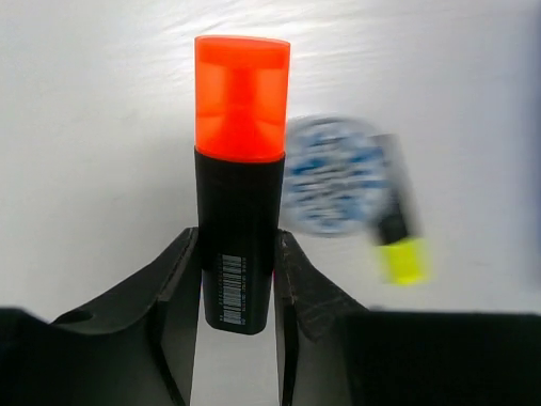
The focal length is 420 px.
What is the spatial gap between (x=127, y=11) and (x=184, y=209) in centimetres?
13.0

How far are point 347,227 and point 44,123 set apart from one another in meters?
0.198

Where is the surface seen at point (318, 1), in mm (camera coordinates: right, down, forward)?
(30, -127, 261)

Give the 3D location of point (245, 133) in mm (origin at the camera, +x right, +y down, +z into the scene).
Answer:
(-7, -19, 112)

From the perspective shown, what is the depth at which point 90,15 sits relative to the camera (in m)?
0.248

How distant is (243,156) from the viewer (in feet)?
0.375

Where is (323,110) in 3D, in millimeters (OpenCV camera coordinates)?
(35, -61, 276)

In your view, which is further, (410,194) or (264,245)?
(410,194)

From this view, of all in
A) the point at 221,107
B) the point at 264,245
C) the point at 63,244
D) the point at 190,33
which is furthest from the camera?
the point at 63,244

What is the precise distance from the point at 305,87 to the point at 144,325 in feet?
0.747

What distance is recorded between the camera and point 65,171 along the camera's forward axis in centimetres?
26.7

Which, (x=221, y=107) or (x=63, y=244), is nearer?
(x=221, y=107)

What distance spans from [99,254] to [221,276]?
17.5 cm

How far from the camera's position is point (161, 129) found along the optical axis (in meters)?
0.268

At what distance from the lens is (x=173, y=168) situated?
27.4cm

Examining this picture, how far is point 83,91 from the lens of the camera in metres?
0.257

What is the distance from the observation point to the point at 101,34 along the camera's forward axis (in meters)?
0.251

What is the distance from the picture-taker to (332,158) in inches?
8.42

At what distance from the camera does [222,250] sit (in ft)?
0.435

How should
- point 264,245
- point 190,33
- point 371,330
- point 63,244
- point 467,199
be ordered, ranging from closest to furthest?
point 371,330 → point 264,245 → point 190,33 → point 63,244 → point 467,199

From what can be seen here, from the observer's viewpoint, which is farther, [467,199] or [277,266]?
[467,199]

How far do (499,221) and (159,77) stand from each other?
0.258 meters

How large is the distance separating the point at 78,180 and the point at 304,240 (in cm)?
15.7
